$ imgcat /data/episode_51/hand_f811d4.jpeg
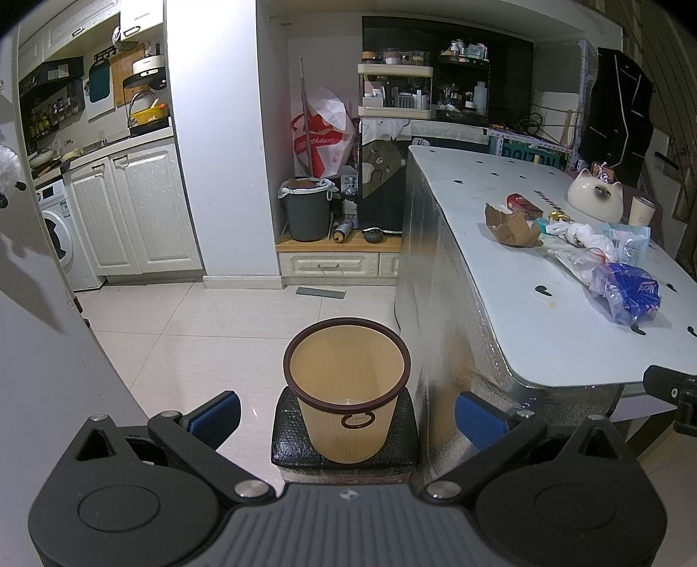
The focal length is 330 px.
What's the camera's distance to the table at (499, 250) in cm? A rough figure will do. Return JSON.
{"value_cm": 47}
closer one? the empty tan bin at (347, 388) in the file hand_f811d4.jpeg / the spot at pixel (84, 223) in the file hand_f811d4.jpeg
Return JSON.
{"value": "empty tan bin at (347, 388) in the file hand_f811d4.jpeg"}
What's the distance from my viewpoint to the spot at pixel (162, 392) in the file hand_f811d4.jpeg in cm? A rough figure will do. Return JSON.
{"value_cm": 115}
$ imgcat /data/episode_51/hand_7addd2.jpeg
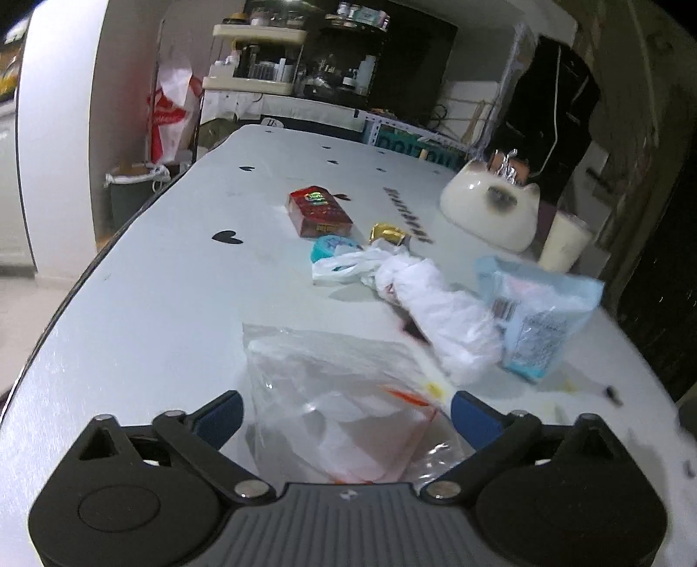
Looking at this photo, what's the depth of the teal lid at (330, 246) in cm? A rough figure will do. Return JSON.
{"value_cm": 29}
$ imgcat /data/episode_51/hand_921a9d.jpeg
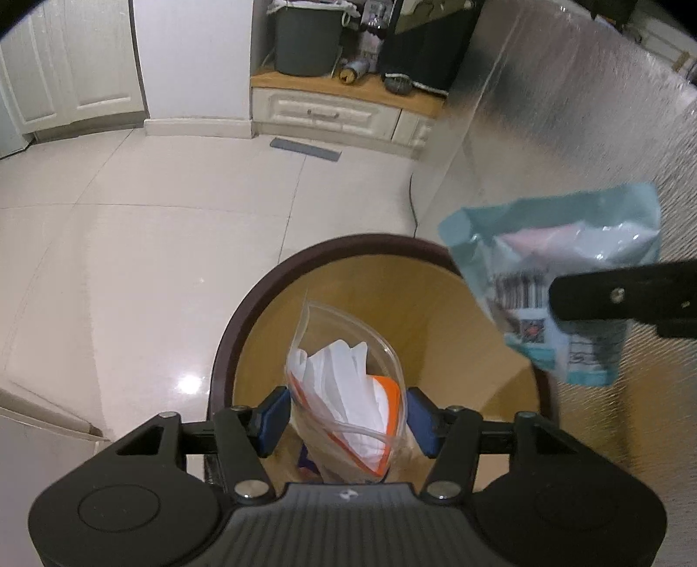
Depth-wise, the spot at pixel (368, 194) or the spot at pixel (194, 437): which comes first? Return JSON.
{"value": "spot at pixel (194, 437)"}
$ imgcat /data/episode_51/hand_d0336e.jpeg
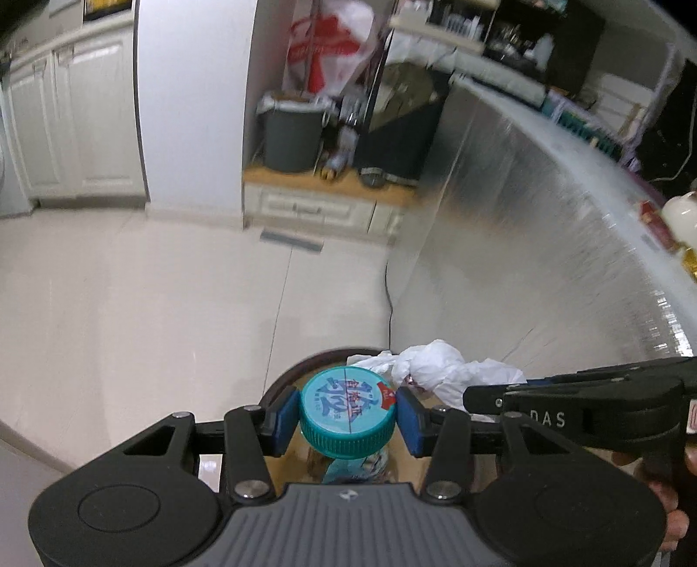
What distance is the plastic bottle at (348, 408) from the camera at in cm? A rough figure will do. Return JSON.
{"value_cm": 13}
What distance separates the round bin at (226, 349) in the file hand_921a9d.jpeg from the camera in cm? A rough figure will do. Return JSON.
{"value_cm": 19}
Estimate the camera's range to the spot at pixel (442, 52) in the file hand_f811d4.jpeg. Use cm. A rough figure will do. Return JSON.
{"value_cm": 102}
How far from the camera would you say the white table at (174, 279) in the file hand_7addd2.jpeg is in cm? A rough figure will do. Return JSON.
{"value_cm": 22}
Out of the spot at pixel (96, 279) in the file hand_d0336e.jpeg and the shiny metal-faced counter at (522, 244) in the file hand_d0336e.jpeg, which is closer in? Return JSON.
{"value": "shiny metal-faced counter at (522, 244) in the file hand_d0336e.jpeg"}
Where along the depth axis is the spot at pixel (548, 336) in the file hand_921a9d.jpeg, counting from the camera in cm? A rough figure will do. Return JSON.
{"value_cm": 13}
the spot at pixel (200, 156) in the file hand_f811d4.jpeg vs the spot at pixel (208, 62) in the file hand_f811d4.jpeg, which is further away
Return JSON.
{"value": "spot at pixel (200, 156) in the file hand_f811d4.jpeg"}
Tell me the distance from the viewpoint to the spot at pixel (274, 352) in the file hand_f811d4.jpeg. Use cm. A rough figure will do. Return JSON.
{"value_cm": 132}
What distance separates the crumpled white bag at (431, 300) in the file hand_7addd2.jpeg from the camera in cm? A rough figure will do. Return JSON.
{"value_cm": 21}
